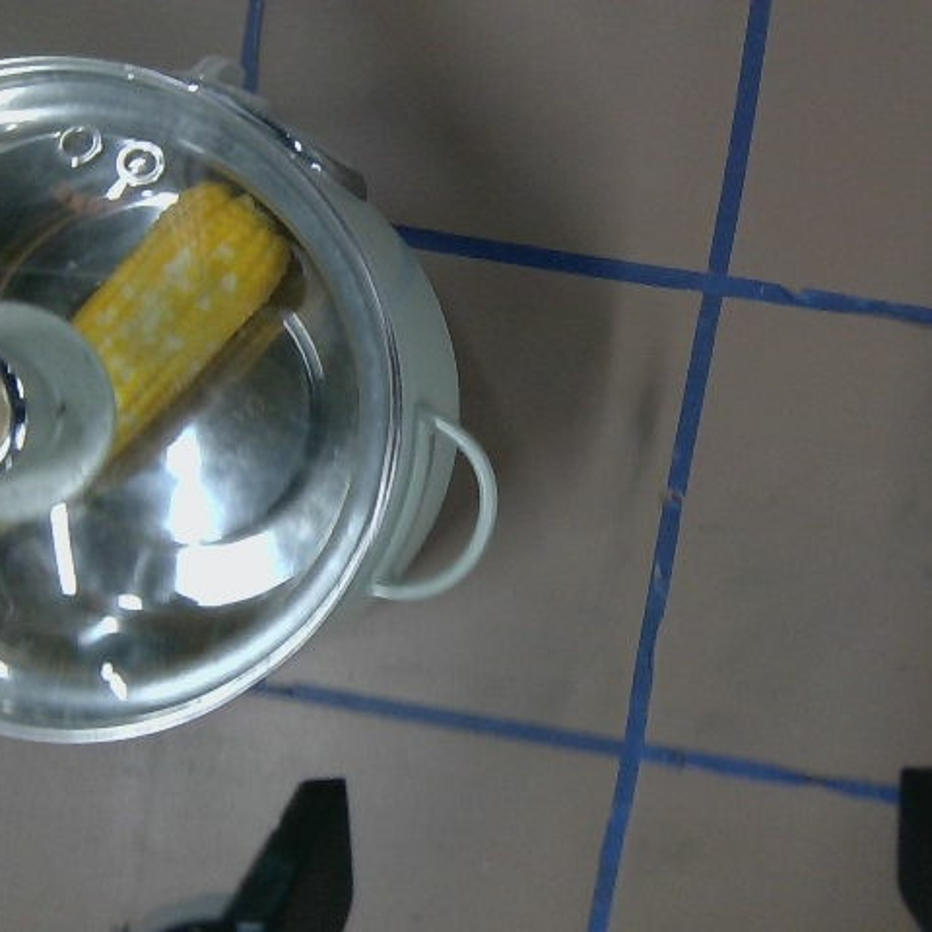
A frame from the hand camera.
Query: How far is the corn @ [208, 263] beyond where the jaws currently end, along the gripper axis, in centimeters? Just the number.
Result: 20.3
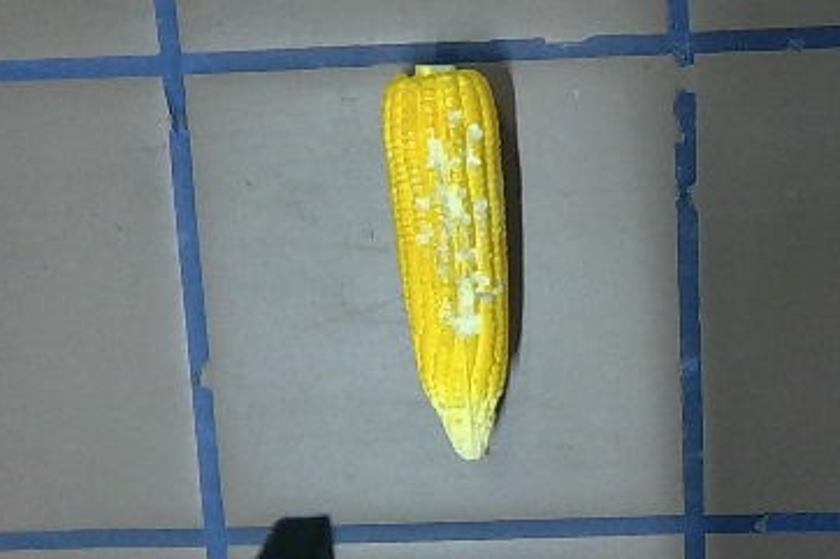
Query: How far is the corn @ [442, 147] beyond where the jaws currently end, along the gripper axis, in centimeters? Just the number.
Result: 30.0
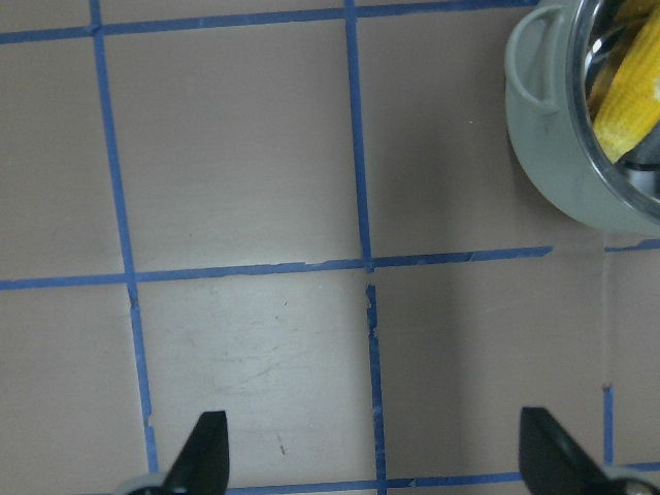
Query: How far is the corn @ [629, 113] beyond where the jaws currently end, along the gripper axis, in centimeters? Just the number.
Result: 23.4
